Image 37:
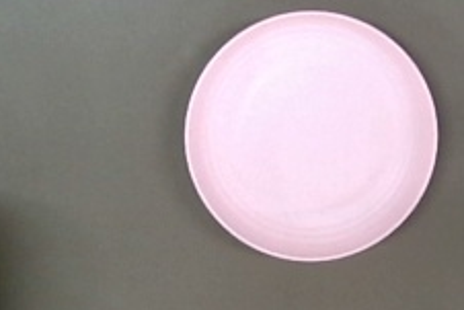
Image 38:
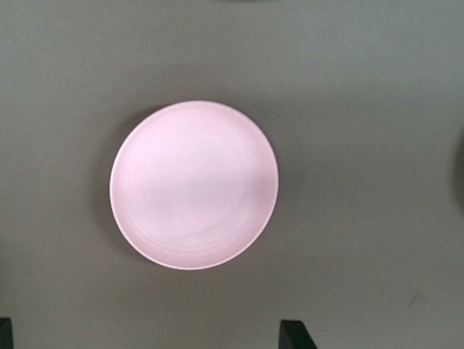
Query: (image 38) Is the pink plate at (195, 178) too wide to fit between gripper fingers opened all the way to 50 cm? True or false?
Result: False
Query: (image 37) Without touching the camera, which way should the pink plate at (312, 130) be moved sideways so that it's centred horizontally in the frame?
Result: Left
